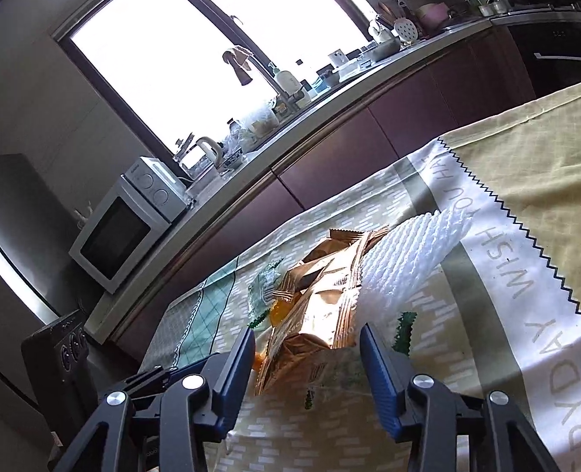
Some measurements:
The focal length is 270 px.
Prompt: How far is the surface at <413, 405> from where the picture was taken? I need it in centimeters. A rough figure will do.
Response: 6 cm.

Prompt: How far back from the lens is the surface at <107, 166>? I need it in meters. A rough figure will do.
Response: 1.03 m.

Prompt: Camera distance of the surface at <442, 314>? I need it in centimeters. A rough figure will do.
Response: 15 cm.

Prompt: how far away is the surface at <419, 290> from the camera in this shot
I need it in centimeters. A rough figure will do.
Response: 18 cm.

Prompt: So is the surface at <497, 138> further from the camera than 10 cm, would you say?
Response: Yep.

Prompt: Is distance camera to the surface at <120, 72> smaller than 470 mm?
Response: Nope.

